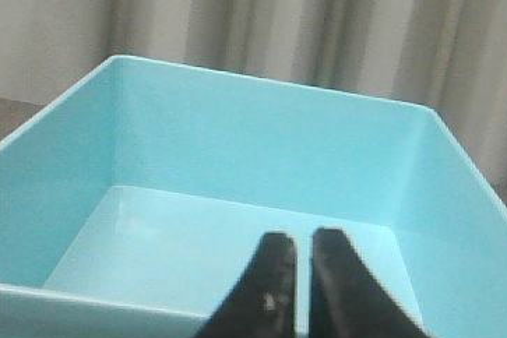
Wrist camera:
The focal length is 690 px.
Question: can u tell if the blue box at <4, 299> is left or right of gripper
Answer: left

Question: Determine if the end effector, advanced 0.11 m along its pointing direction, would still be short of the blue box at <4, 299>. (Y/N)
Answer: N

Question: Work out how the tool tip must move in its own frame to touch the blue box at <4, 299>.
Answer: left 0.086 m, down 0.049 m and forward 0.075 m

